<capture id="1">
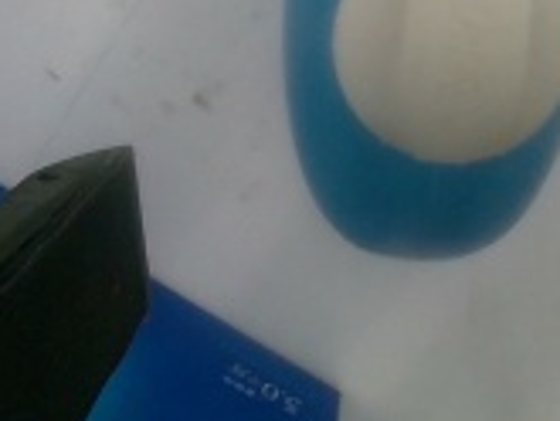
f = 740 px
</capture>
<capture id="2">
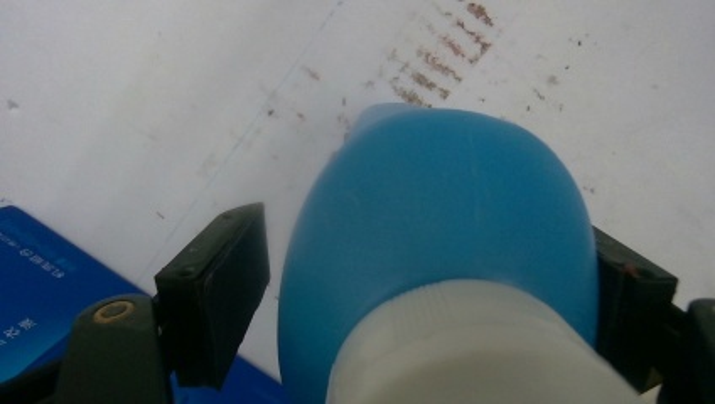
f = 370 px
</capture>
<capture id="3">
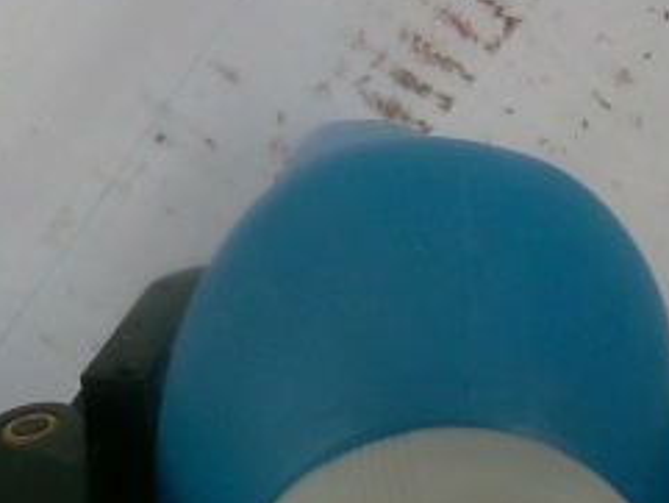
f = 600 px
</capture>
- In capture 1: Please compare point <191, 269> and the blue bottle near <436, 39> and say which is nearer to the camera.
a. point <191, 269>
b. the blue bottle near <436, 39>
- b
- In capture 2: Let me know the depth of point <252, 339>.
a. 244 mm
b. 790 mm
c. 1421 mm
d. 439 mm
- a
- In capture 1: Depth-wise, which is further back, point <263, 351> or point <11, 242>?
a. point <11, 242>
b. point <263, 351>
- b
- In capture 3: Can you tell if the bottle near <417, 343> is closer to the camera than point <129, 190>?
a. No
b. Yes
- b
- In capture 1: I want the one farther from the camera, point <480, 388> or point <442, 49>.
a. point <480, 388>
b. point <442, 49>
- a
